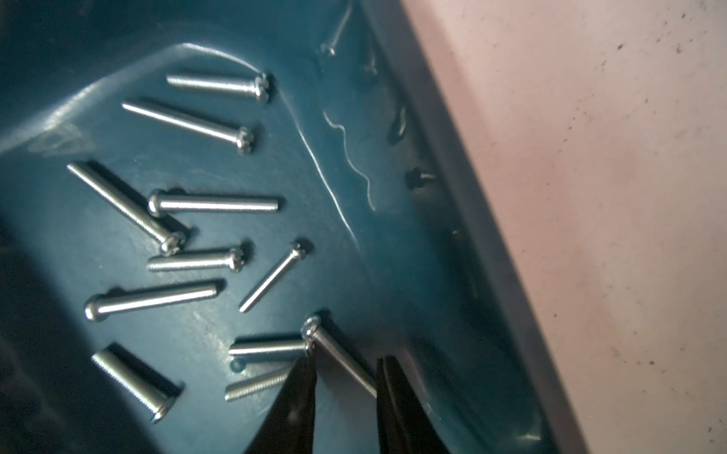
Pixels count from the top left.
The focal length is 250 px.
Q1. How far is the point at (x=560, y=249) from me, looking through this camera?
A1. 116 mm.

Q2. How far is the point at (x=233, y=271) from me, looking through this camera?
A2. 98 mm.

Q3. How far is the point at (x=652, y=224) from me, looking through this camera?
A3. 120 mm.

Q4. How far is the point at (x=187, y=132) from me, looking through this camera?
A4. 91 mm.

Q5. How far is the point at (x=615, y=261) from me, looking through this camera?
A5. 120 mm.

Q6. How far is the point at (x=248, y=368) from me, looking through this camera?
A6. 103 mm.

